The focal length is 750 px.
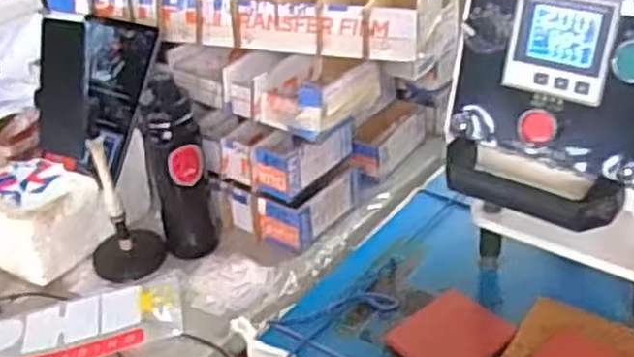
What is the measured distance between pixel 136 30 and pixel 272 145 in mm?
288

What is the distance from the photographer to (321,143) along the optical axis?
1084mm

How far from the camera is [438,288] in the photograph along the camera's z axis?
0.762 m

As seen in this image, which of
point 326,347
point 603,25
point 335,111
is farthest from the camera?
point 335,111

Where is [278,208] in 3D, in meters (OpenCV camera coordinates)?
(-0.057, 0.044, 1.109)

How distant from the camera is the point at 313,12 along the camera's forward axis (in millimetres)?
1113

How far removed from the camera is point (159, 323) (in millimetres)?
1023

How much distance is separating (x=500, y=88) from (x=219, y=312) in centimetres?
59.5

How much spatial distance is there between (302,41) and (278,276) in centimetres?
35.9

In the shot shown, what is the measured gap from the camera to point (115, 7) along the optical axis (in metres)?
1.235

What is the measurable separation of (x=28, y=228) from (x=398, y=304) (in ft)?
1.964

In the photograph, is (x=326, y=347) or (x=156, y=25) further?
(x=156, y=25)

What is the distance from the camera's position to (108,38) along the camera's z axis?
1182mm

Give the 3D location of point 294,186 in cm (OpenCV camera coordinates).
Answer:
(-3.4, 1.2, 109.8)

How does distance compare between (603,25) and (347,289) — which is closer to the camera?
(603,25)

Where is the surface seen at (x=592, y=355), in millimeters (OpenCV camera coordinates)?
(236, 152, 645)

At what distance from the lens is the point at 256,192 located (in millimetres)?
1132

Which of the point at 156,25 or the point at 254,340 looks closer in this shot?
the point at 254,340

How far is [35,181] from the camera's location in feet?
3.769

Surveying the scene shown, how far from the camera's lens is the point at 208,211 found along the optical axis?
116.6 cm

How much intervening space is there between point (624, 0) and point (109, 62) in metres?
0.866

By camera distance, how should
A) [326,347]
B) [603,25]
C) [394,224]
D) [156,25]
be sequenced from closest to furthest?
1. [603,25]
2. [326,347]
3. [394,224]
4. [156,25]

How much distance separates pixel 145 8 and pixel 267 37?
0.708ft
